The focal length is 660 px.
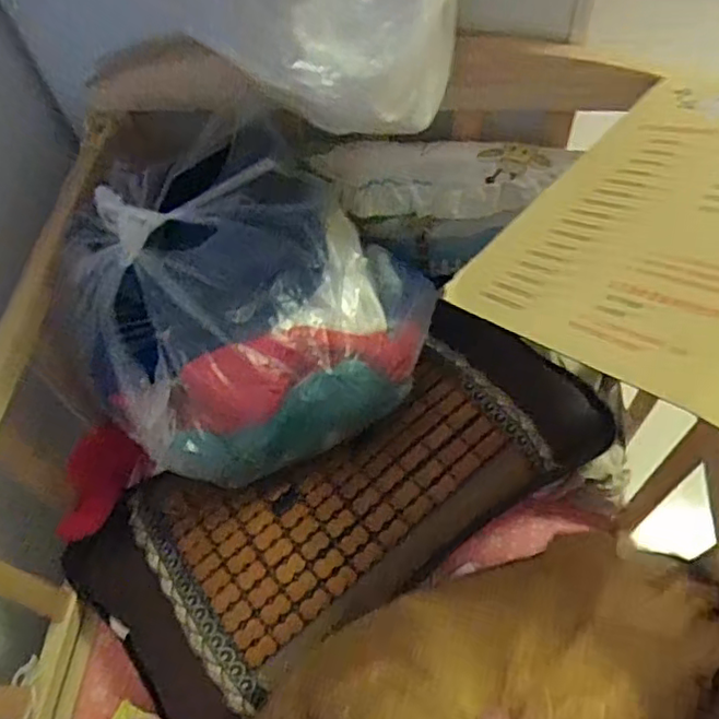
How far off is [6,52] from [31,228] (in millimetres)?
210

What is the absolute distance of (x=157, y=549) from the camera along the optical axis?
2.193ft

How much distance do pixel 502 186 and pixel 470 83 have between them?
112 mm

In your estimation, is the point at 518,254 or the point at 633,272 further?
the point at 518,254

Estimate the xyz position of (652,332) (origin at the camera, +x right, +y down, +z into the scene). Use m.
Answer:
(0.183, -0.017, 0.414)

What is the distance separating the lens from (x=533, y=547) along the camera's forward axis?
717 millimetres

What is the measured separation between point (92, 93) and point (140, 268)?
23.4cm

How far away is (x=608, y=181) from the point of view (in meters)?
0.539

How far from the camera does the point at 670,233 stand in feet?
1.523

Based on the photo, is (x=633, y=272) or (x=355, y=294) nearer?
(x=633, y=272)

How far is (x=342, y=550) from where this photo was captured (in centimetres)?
62.7

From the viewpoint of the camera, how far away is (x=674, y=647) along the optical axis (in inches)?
15.65

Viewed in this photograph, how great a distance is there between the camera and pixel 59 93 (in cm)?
76.4

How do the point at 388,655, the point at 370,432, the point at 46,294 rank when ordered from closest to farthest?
the point at 388,655
the point at 46,294
the point at 370,432

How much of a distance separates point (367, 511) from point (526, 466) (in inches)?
6.31

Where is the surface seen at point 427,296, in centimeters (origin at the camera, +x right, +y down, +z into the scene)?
(7.5, -6.9, 73.0)

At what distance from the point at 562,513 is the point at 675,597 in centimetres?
29.7

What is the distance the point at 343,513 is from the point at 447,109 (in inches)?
15.85

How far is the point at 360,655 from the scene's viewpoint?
18.31 inches

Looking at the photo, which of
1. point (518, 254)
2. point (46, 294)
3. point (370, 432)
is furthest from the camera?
point (370, 432)

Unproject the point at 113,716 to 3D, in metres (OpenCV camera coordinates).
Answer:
(-0.243, 0.352, 0.656)

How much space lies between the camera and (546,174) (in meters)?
0.671

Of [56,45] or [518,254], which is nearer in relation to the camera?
[518,254]
